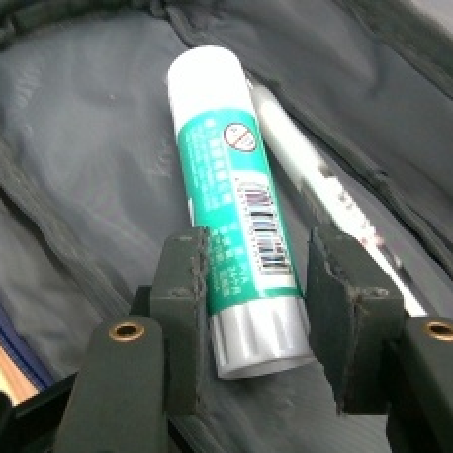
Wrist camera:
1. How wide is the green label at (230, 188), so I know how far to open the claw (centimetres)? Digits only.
2.0
